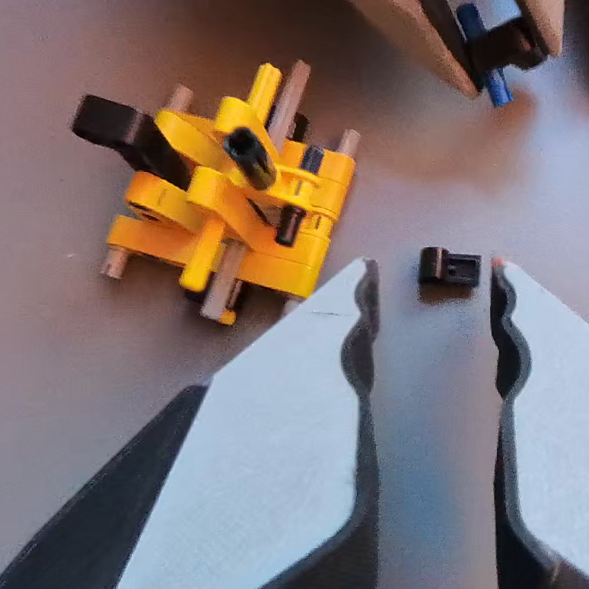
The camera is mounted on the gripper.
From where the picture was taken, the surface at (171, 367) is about 6.7 inches away.
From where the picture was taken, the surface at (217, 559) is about 2.8 inches away.
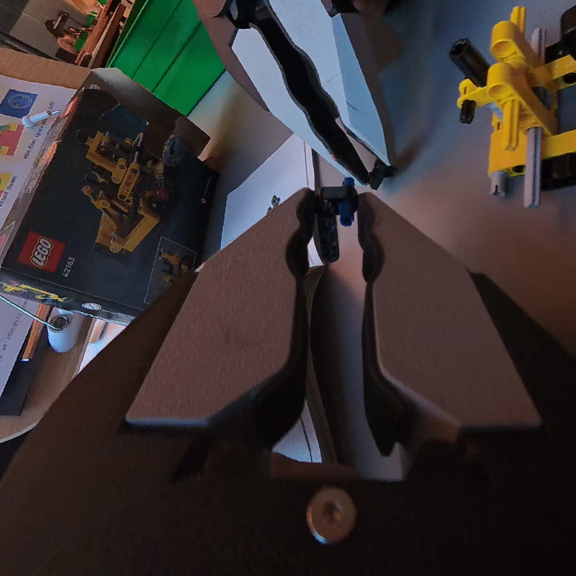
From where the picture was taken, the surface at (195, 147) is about 15.7 inches away.
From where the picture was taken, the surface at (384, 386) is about 2.8 inches away.
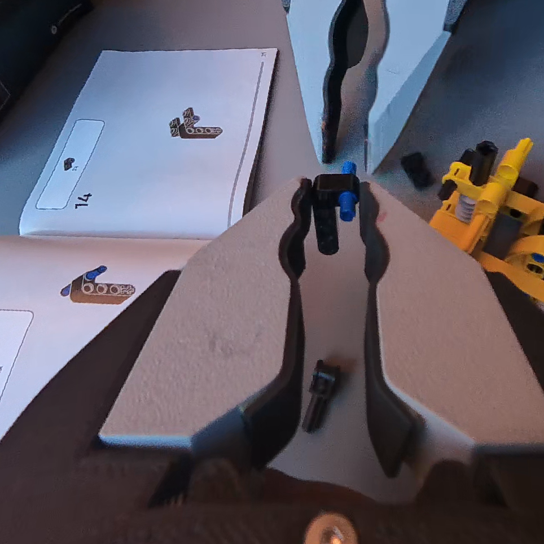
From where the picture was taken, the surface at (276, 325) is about 3.3 inches away.
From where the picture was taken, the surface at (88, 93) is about 9.8 inches away.
